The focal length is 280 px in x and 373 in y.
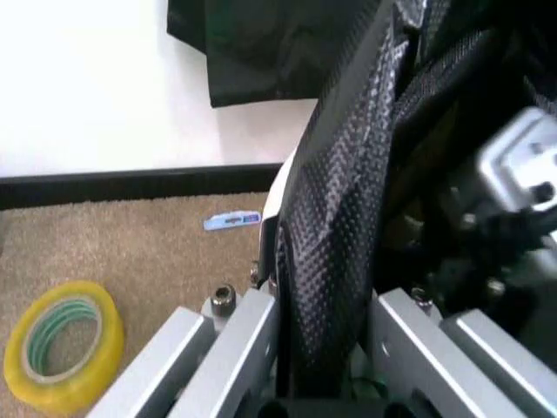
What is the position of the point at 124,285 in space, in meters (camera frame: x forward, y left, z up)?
(0.447, 0.247, -0.089)

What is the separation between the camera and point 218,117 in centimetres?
47.8

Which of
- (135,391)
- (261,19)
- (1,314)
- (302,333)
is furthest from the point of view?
(1,314)

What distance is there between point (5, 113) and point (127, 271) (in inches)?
9.34

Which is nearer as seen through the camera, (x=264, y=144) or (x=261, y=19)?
(x=261, y=19)

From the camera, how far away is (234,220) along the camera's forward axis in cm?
54.3

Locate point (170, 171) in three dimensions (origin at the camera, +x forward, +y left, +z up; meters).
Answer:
(0.519, 0.200, 0.054)

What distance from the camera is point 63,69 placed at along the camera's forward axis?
1.247 ft

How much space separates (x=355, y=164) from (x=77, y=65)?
0.450 metres

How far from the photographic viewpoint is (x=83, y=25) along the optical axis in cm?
35.7

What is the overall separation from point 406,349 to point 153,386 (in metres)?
0.062

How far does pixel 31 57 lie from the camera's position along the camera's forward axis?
0.364 meters

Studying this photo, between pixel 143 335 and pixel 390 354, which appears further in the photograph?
pixel 143 335

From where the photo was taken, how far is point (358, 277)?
0.080 m

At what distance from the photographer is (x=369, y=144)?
2.99 inches

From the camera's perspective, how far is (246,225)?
21.36 inches

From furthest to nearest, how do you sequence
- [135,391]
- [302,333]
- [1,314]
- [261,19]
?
[1,314]
[261,19]
[302,333]
[135,391]

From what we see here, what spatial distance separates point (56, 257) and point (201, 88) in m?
0.313

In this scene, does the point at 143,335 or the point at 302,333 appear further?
the point at 143,335

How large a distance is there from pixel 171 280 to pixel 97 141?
0.209 meters

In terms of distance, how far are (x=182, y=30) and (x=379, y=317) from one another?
36.4 cm

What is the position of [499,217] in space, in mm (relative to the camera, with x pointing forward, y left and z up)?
(102, -80, -2)

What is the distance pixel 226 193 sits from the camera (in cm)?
57.1
